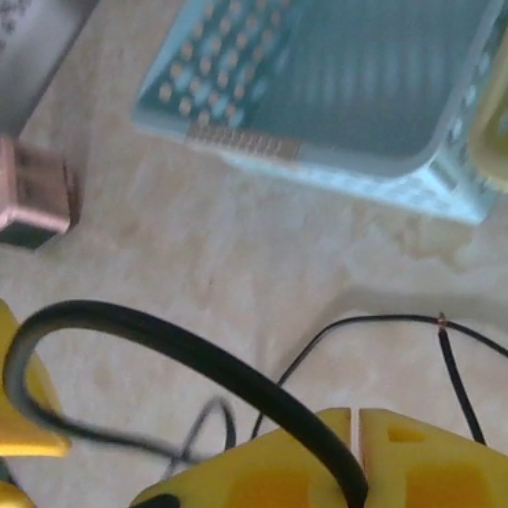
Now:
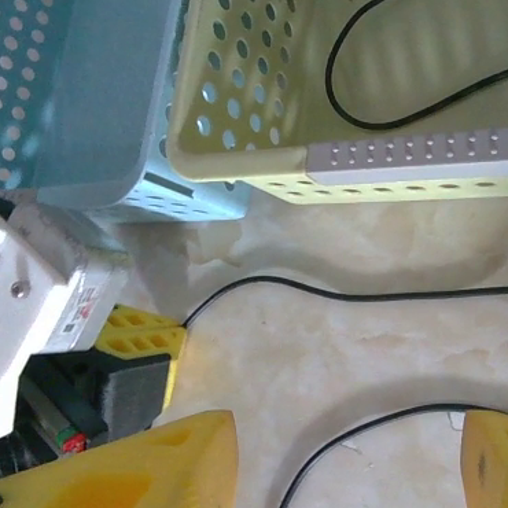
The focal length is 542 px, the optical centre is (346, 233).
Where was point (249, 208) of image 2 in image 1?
[489, 214]
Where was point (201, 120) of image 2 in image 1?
[504, 115]
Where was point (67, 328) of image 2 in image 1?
moved
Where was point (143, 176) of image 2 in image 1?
[430, 162]
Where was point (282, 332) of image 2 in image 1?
[497, 359]
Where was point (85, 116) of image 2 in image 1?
[320, 72]
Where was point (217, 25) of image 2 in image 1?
out of view
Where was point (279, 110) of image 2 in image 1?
out of view
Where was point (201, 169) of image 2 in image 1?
out of view
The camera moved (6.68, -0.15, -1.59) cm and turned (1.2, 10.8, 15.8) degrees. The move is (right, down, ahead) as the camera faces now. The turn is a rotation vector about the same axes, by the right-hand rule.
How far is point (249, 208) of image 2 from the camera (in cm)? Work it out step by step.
Same point in image 1: (489, 214)
Lens distortion: small
Without the rotation = (489, 214) rotated by (-1.2, -10.8, -15.8) degrees = (376, 202)
Shift in x = 376 − 249 = 127 px
Pixels from centre = 376 − 346 = 30 px
Depth = (focal length × move right − pixels from centre × move ahead) / shift = (542 × 6.68 − 30 × (-1.59)) / 127 = (3620.56 − (-47.7)) / 127 = 3668.26 / 127 = 28.9 cm
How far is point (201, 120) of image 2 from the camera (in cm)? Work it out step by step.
Same point in image 1: (504, 115)
Lens distortion: small
Without the rotation = (504, 115) rotated by (-1.2, -10.8, -15.8) degrees = (364, 107)
Shift in x = 364 − 201 = 163 px
Pixels from centre = 364 − 346 = 18 px
Depth = (focal length × move right − pixels from centre × move ahead) / shift = (542 × 6.68 − 18 × (-1.59)) / 163 = (3620.56 − (-28.62)) / 163 = 3649.18 / 163 = 22.4 cm
